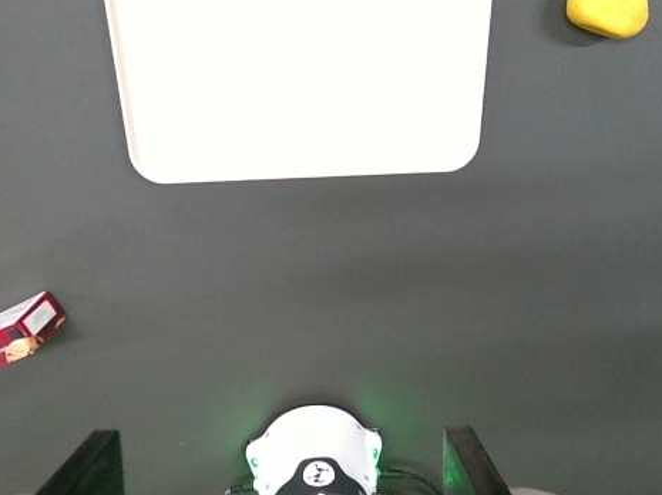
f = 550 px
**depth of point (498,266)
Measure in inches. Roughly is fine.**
27

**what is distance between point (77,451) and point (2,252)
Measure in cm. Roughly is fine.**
59

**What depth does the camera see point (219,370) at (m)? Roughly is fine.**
0.71

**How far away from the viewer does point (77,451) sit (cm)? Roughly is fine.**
13

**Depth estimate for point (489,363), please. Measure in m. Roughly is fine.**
0.73

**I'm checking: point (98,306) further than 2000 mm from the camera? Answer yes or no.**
No

